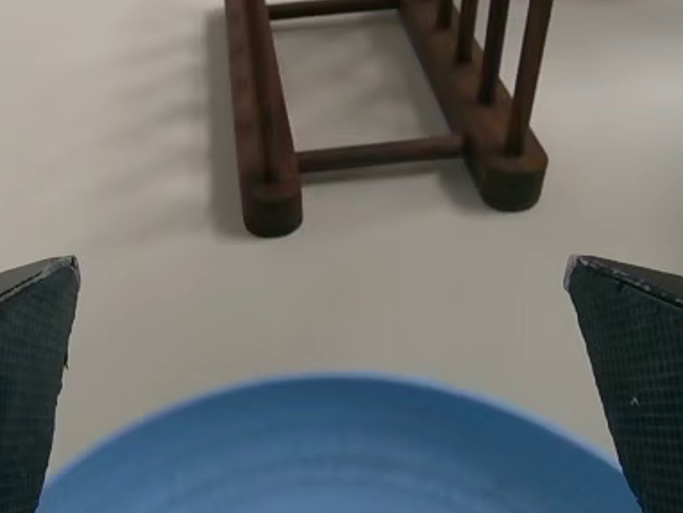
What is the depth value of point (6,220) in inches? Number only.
11.0
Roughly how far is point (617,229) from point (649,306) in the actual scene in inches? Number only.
7.9
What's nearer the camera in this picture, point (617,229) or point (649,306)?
point (649,306)
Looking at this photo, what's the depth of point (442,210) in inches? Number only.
11.2
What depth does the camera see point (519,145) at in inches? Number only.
10.8
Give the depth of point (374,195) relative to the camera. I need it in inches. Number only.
11.5
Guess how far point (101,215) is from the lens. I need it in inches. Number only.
11.1
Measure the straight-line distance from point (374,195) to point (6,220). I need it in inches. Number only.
6.0
